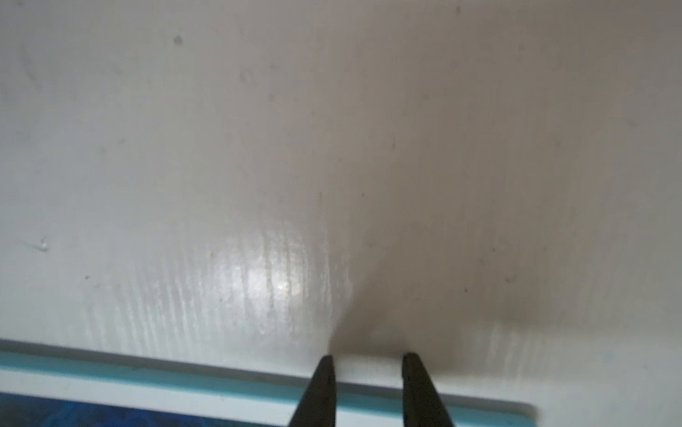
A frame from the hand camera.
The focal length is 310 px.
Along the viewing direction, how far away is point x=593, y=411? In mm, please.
Approximately 95 millimeters.
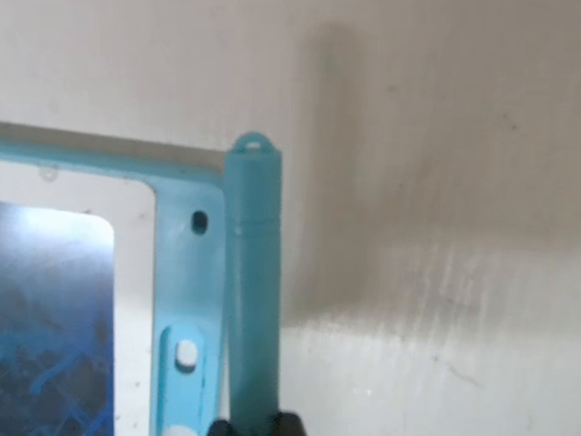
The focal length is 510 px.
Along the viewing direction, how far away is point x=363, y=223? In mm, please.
Approximately 105 millimeters.
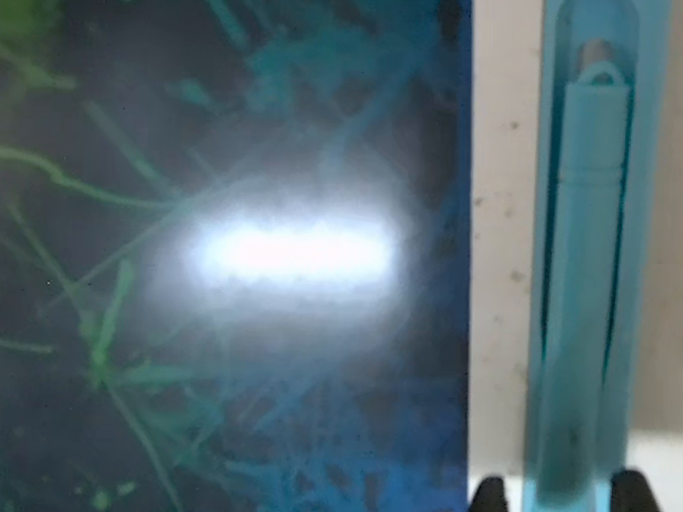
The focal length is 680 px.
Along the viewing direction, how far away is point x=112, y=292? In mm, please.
Approximately 112 millimeters.
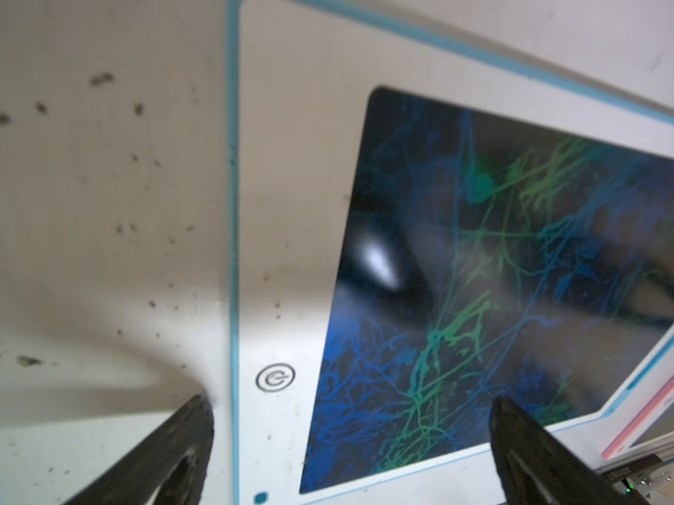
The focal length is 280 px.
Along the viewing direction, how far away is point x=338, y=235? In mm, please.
Approximately 81 millimeters.
